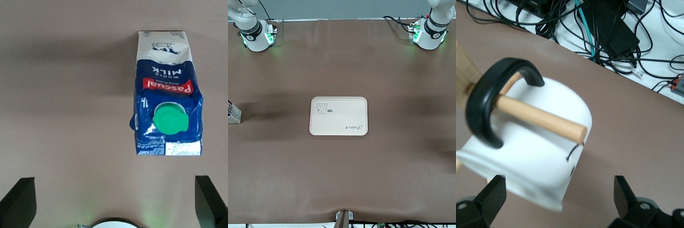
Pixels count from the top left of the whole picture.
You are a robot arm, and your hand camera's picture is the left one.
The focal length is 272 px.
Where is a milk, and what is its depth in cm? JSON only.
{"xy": [166, 102], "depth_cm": 27.1}
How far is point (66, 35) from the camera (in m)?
0.441
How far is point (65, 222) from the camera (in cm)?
65.9
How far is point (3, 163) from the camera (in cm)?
57.5
